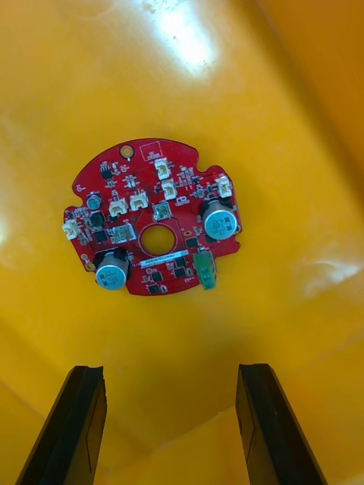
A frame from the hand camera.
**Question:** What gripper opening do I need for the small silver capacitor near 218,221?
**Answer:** 18 millimeters

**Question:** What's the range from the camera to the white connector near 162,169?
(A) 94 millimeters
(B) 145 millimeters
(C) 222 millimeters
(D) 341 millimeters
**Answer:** B

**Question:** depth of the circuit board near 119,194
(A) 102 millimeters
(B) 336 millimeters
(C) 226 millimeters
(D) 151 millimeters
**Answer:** D

